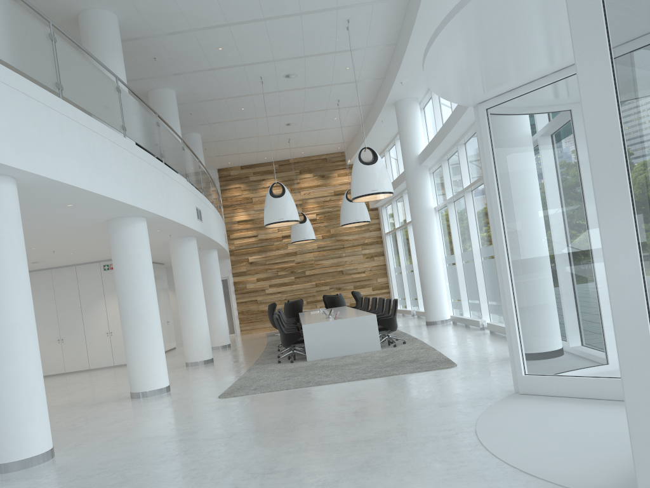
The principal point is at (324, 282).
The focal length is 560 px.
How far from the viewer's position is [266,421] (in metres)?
6.43

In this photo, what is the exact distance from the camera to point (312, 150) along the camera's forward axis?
21.7 metres

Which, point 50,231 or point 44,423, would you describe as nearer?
point 44,423

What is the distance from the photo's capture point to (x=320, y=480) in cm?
421

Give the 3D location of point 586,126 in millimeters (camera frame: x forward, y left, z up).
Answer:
(3062, -1424, 849)

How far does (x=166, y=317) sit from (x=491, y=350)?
13.3 m

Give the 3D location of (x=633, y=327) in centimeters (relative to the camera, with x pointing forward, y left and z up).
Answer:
(299, -164, -24)

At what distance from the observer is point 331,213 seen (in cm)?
2256

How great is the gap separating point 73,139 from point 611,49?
20.6 ft

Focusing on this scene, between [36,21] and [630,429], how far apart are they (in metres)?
7.39

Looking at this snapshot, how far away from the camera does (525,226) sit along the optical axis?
18.9 ft

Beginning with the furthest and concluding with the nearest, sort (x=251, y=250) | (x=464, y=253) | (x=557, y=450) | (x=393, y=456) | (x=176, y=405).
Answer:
(x=251, y=250) → (x=464, y=253) → (x=176, y=405) → (x=393, y=456) → (x=557, y=450)

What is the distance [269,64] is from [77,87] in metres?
6.33

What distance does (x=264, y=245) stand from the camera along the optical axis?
2248 cm

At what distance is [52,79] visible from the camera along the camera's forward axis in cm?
689

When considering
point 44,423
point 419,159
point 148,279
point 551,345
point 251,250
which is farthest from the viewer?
point 251,250

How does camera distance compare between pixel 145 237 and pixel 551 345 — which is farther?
pixel 145 237

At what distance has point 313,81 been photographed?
47.4 feet

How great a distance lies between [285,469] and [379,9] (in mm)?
9614

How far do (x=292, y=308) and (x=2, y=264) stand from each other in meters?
12.6

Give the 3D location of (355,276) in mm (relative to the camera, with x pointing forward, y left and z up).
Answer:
(22528, -1207, 253)

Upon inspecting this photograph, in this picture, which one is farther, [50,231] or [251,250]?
[251,250]

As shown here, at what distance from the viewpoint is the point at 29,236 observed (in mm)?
10273
